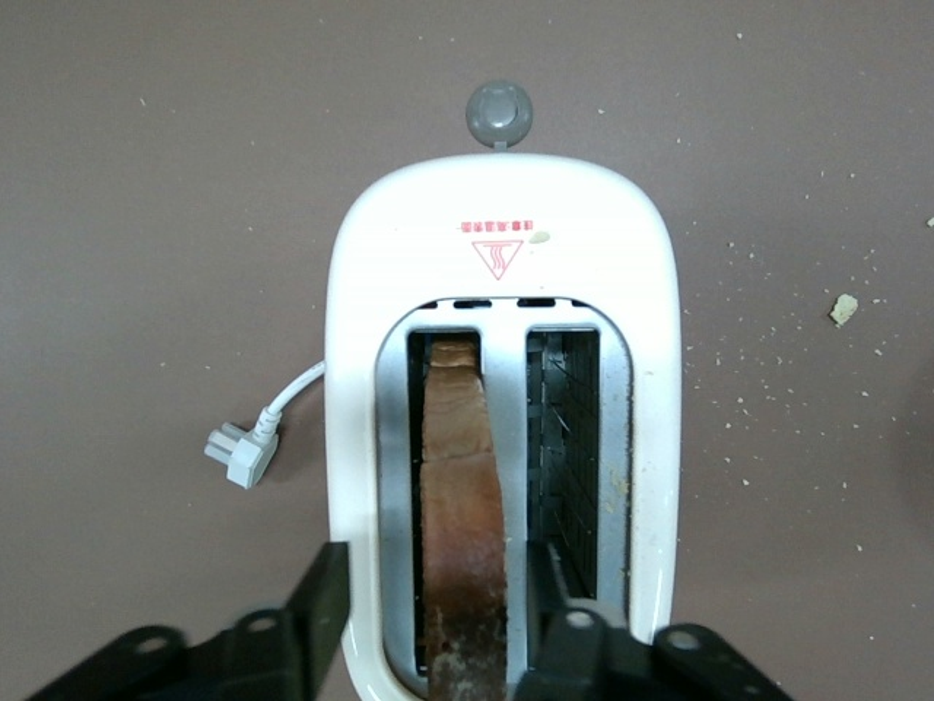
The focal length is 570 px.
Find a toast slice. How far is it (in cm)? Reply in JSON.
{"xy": [463, 513], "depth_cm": 13.1}
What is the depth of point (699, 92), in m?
0.341
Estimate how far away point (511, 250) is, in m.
0.191
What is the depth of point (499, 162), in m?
0.194
